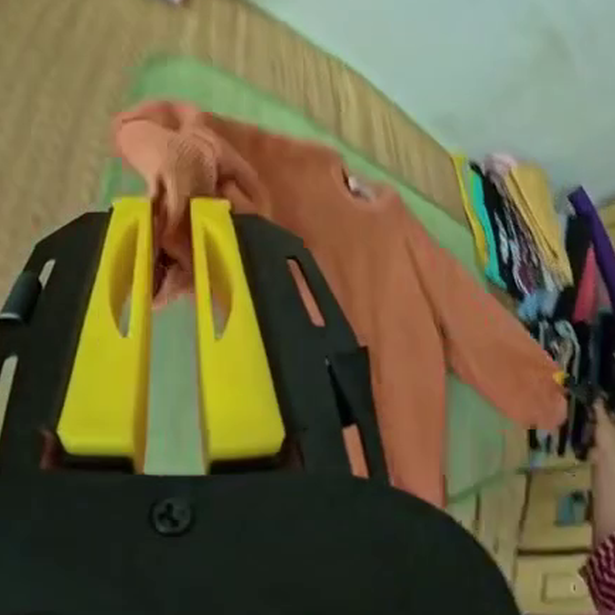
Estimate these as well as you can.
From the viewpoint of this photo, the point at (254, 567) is 5.1 cm away.
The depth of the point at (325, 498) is 6.1 cm.
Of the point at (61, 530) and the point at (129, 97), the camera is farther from the point at (129, 97).
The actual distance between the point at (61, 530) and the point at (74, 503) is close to 0.5 cm.
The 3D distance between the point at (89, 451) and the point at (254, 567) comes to 3.4 cm.
